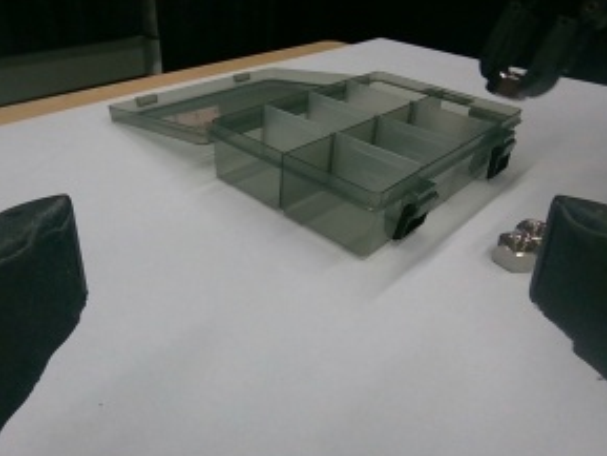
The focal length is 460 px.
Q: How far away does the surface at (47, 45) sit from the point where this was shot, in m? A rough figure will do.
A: Estimated at 1.48 metres.
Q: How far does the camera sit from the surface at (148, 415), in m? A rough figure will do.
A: It's about 0.16 metres away.
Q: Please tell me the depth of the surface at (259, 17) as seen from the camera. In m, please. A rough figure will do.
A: It's roughly 1.62 metres from the lens.
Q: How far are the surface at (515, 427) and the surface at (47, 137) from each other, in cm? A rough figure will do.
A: The distance is about 37 centimetres.
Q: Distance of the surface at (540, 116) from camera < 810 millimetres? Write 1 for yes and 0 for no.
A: 1
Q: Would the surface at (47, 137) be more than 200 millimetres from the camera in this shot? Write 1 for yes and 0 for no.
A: 1
